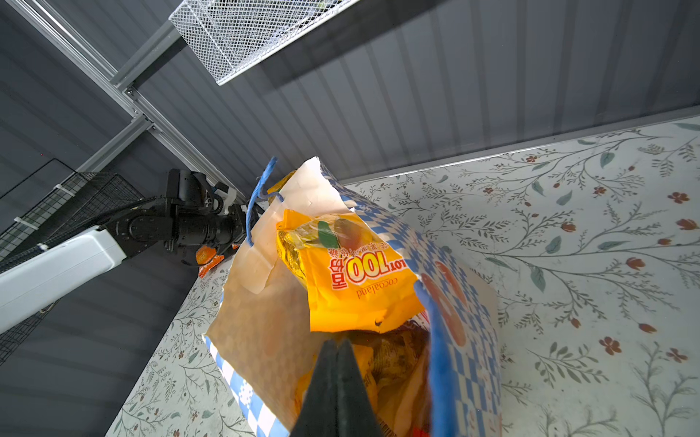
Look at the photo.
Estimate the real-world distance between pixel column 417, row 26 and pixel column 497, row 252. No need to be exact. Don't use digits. three hundred sixty-eight millimetres
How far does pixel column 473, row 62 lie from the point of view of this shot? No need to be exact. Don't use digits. four hundred twenty-two millimetres
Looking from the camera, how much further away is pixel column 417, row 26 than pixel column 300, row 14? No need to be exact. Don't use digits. eighty-one millimetres
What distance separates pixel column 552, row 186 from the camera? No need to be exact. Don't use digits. four hundred two millimetres
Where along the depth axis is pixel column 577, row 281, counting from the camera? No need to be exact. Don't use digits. three hundred seventeen millimetres
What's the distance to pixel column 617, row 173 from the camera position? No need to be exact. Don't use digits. three hundred sixty-six millimetres
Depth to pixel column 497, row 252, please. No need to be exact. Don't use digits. three hundred eighty-five millimetres
